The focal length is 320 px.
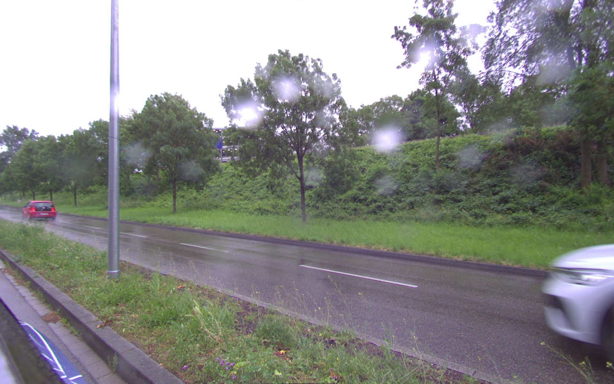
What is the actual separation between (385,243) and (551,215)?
7.51 meters

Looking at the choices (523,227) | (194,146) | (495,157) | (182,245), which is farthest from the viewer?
(194,146)

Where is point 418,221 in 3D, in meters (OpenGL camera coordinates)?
(5.79, -1.47, -15.83)

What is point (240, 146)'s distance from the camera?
1699cm

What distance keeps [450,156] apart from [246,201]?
55.4ft

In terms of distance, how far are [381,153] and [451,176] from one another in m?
8.85

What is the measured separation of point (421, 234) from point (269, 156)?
7.36 meters

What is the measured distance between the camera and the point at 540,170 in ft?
52.5

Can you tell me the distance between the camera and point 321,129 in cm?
1537

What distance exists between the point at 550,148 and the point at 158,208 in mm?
33590

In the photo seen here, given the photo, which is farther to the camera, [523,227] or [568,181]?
[568,181]

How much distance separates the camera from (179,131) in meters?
28.1

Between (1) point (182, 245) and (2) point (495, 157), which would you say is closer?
(1) point (182, 245)

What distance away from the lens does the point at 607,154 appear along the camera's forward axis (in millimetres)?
13972

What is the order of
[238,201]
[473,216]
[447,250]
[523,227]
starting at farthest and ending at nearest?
[238,201], [473,216], [523,227], [447,250]

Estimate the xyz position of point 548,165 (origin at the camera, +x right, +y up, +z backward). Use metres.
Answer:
(12.05, 1.20, -15.60)

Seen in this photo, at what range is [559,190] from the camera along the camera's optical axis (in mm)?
14076

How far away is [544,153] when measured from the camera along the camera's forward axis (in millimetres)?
17216

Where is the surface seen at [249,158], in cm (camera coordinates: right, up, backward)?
(-274, 164, -1654)

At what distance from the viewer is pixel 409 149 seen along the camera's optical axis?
2528 centimetres

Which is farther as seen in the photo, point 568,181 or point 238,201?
point 238,201

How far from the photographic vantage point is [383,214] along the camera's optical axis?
1766cm

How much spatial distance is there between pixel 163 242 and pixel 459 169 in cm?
1693
